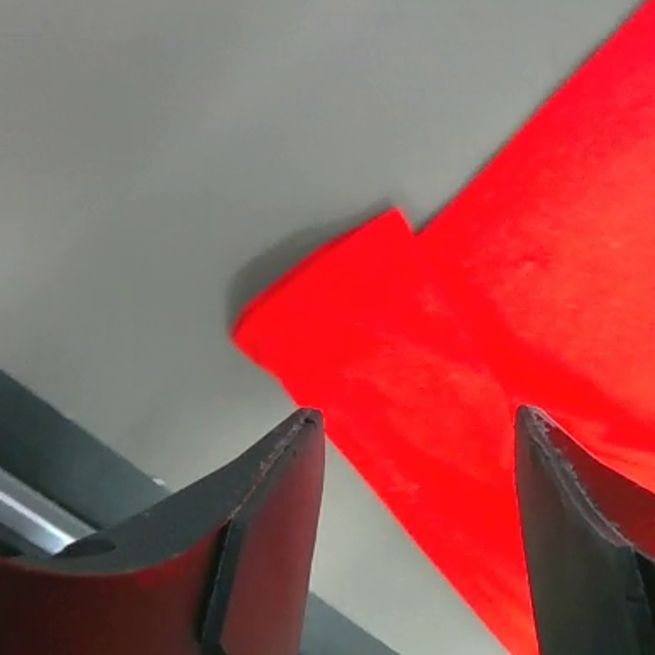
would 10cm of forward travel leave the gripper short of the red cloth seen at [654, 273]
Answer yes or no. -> Yes
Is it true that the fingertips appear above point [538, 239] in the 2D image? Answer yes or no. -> No.
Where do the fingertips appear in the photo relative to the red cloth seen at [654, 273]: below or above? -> The fingertips appear below the red cloth seen at [654, 273] in the photo.
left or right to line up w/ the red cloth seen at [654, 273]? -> For the red cloth seen at [654, 273], it's right.
